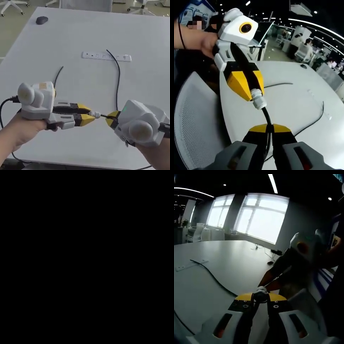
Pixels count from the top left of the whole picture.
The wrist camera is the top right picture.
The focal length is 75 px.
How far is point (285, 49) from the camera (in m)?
3.62
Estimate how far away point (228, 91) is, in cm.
35.5
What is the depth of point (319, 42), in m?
2.48
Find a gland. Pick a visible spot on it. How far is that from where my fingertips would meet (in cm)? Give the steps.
Where the fingertips would meet: pixel (269, 122), depth: about 12.5 cm
Gland: pixel (259, 100), depth: about 10.9 cm
Ahead = object depth - fingertip depth = 10.9 - 12.5 = -1.6 cm
Right of the fingertips: about -1.6 cm
Down from the fingertips: about -4.4 cm
Distance = sqrt(ahead^2 + right^2 + down^2) = sqrt((-1.6)^2 + (-1.6)^2 + (-4.4)^2) = 4.9 cm
